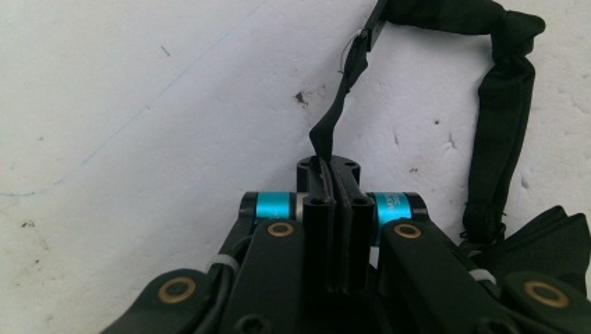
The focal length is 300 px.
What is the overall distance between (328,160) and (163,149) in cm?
6.6

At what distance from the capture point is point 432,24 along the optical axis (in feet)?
0.372

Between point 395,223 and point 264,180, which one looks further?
point 264,180

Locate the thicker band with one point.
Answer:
(498, 118)

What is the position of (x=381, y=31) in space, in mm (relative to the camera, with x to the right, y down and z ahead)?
(34, -54, 119)

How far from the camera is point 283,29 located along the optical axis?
0.120 m

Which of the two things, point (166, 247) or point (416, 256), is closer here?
point (416, 256)

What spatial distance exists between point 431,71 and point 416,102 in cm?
1.4

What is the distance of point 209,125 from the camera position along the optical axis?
4.60 inches

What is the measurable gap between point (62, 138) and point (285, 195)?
9.7 centimetres

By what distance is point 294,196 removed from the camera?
0.275ft

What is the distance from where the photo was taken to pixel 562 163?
0.366 feet

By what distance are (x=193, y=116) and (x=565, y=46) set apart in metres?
0.146

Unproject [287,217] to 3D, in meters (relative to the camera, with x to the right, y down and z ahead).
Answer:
(-0.002, 0.014, 0.081)

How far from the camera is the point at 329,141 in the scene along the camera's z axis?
9.7cm

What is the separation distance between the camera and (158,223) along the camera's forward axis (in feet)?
0.374

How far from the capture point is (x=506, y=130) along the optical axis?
0.359 feet

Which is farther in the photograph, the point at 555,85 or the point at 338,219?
the point at 555,85
